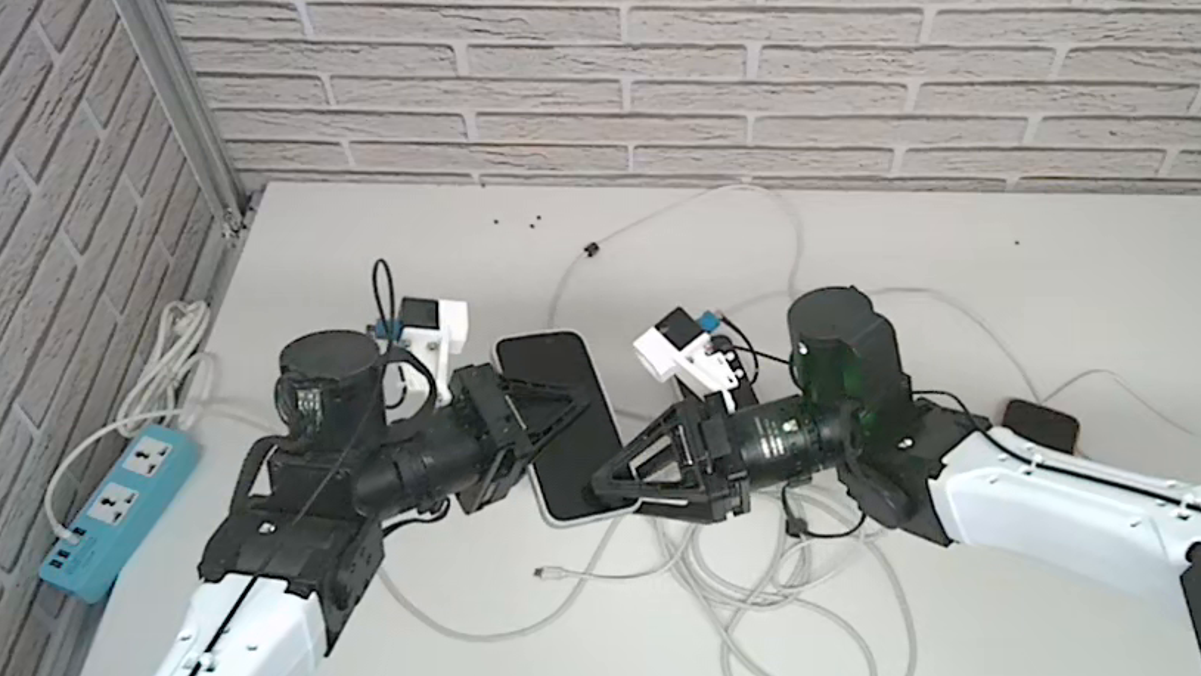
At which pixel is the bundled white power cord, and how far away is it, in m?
(168, 387), 1.087 m
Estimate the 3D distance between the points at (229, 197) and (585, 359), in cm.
65.7
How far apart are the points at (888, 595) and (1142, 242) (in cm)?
53.8
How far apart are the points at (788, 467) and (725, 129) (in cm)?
54.6
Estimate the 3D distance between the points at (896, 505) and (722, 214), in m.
0.611
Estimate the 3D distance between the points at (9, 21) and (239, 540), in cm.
54.2
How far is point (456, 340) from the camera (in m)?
0.750
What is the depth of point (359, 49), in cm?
110.3
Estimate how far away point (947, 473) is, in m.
0.643
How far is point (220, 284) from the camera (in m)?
1.205
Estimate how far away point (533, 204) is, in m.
1.241
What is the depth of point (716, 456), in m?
0.698
